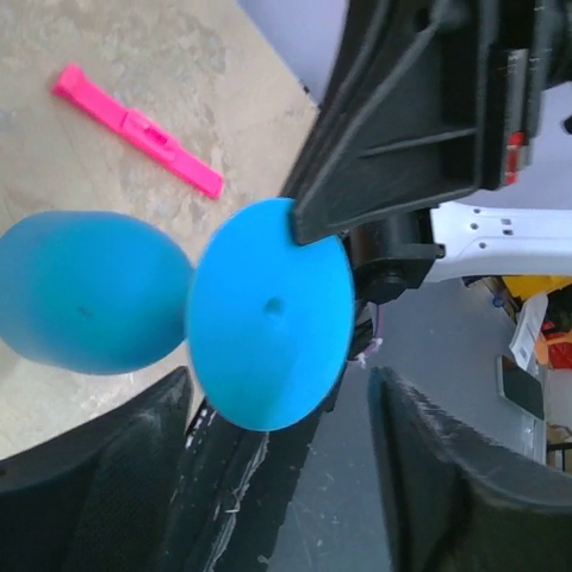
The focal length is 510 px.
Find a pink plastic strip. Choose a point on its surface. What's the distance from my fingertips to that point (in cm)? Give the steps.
Where the fingertips would meet: at (290, 377), depth ≈ 14.8 cm
Pink plastic strip: at (125, 119), depth ≈ 42.1 cm
Forward = object depth − fingertip depth = 42.1 − 14.8 = 27.3 cm
Right of the fingertips ≈ -15.1 cm
Down from the fingertips ≈ -16.6 cm
Distance = √(forward² + right² + down²) = √(27.3² + (-15.1)² + (-16.6)²) = 35.3 cm
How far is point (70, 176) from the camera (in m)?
0.384
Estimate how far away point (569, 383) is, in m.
2.692
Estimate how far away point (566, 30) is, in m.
0.210
